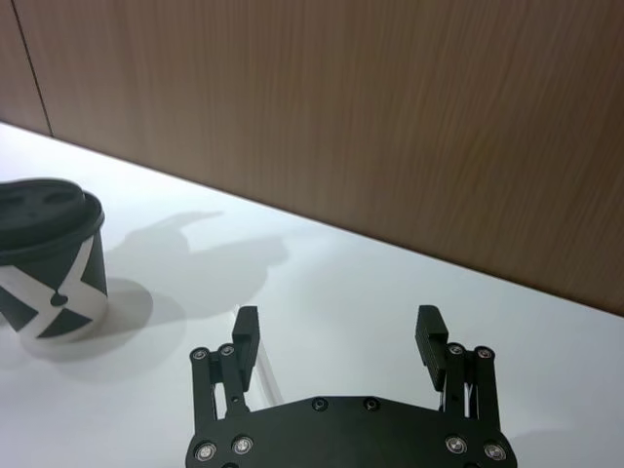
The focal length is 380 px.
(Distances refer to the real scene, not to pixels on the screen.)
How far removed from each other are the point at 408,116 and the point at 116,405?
333mm

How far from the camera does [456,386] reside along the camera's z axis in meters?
0.139

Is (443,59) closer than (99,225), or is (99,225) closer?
(99,225)

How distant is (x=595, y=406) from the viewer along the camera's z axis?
28.1 centimetres

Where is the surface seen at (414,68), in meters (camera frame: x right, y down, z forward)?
(0.090, -0.147, 0.338)

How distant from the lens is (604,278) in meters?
0.350

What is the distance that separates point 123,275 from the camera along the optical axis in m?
0.360

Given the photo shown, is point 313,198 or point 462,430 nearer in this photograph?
point 462,430

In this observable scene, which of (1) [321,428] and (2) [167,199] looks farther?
(2) [167,199]

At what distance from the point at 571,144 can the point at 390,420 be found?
307mm

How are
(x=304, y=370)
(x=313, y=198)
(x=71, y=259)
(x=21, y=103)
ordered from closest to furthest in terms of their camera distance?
(x=71, y=259) → (x=304, y=370) → (x=313, y=198) → (x=21, y=103)

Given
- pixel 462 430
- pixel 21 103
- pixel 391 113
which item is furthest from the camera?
pixel 21 103

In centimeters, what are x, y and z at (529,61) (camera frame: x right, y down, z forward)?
(17.0, -13.5, 29.8)

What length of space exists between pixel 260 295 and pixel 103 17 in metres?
0.401

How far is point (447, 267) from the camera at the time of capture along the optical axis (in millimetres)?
406

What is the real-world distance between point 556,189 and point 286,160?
275mm

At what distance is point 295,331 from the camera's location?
31.9 centimetres

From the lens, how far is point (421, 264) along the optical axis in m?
0.407

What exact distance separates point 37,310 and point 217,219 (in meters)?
0.220

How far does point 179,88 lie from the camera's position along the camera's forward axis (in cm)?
46.7

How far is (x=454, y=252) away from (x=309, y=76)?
9.33 inches

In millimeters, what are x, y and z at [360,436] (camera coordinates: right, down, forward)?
(13, 55, 103)

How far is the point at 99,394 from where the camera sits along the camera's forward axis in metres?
0.258
